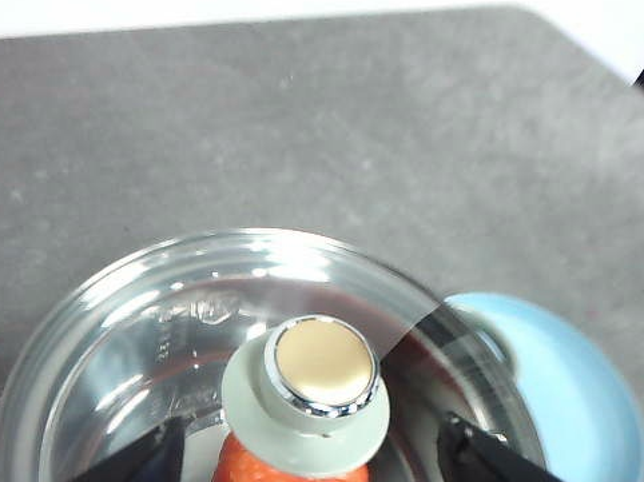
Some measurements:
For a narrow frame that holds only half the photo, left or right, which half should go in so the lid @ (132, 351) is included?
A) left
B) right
A
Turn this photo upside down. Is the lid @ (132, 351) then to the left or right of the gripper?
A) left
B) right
B
